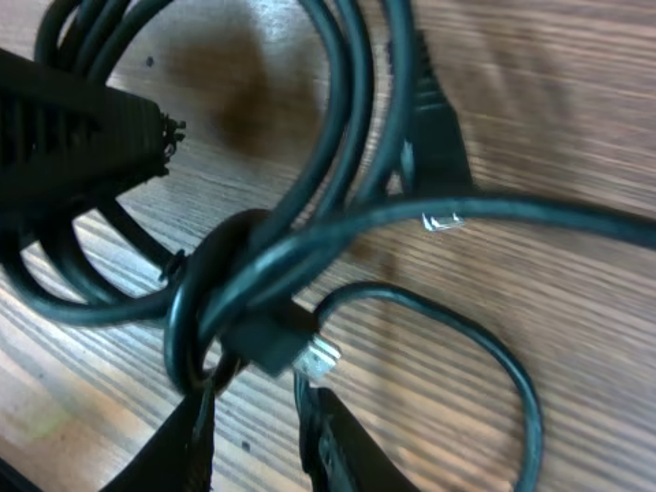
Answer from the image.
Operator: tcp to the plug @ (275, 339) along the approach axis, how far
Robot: 19 millimeters
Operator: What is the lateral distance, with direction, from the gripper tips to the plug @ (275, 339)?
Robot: right 3 millimeters
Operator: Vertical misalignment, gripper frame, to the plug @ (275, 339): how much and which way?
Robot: up 3 millimeters
